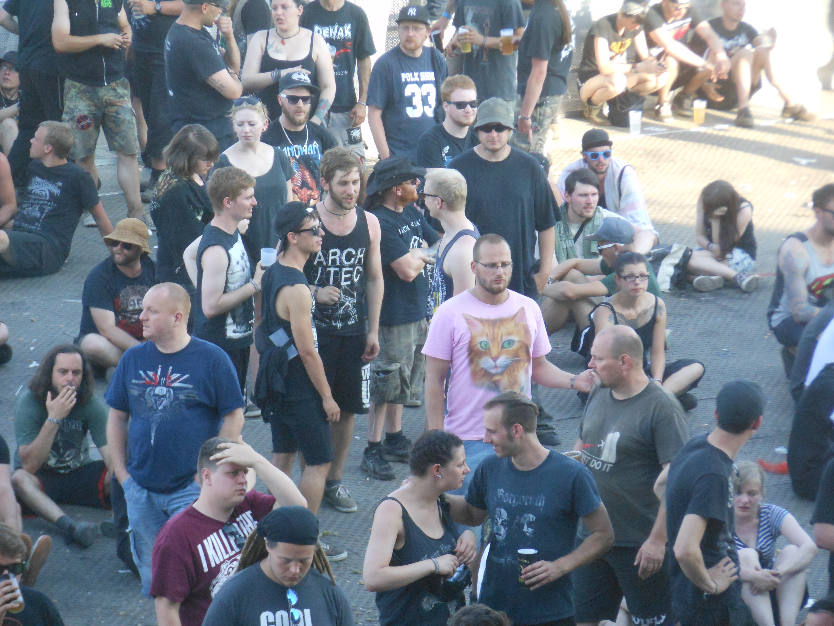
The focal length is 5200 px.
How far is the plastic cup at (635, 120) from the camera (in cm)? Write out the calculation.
Edges: (635, 110), (635, 134)
Real size ~ 16.5 cm
Apparent size = 134 - 110 = 24 px
Depth = focal length * real size / apparent size = 5200 * 16.5 / 24 = 3575.0 cm
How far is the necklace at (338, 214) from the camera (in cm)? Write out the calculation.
Edges: (321, 202), (354, 209)
Real size ~ 17.2 cm
Apparent size = sqrt((354 - 321)**2 + (209 - 202)**2) = 34 px
Depth = focal length * real size / apparent size = 5200 * 17.2 / 34 = 2630.6 cm
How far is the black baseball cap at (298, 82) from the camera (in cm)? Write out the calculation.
Edges: (278, 86), (319, 89)
Real size ~ 21.3 cm
Apparent size = sqrt((319 - 278)**2 + (89 - 86)**2) = 41 px
Depth = focal length * real size / apparent size = 5200 * 21.3 / 41 = 2701.5 cm
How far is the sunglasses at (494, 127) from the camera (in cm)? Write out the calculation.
Edges: (474, 129), (513, 128)
Real size ~ 19.7 cm
Apparent size = sqrt((513 - 474)**2 + (129 - 128)**2) = 39 px
Depth = focal length * real size / apparent size = 5200 * 19.7 / 39 = 2626.7 cm
